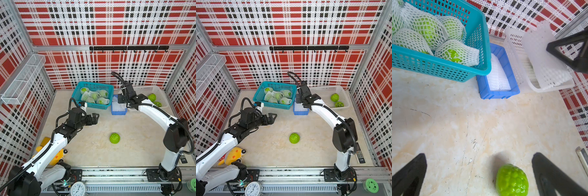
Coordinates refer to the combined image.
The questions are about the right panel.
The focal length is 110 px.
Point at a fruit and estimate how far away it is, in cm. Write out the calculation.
Pixel: (512, 180)
Opposite edges: (495, 179), (527, 179)
Size in the image = 527 - 495 = 32 px
Real size ≈ 7.2 cm
Distance from the camera = focal length · real size / size in the image = 110 · 7.2 / 32 = 24.8 cm
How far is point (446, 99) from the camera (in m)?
0.312
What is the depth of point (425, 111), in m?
0.274
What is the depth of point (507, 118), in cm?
38.8
